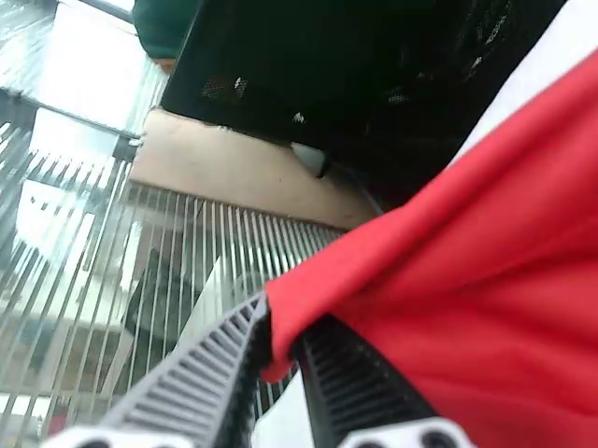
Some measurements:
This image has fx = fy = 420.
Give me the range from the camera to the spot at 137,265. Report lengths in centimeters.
It's 77.8 centimeters away.

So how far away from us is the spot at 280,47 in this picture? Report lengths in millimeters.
493 millimeters from the camera.

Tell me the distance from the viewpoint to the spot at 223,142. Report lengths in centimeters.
Somewhere near 105.2 centimeters.

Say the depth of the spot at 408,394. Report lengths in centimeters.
Looks like 8.7 centimeters.

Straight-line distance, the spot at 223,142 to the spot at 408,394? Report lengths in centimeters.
The distance is about 101.7 centimeters.

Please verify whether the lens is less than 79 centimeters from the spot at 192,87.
yes

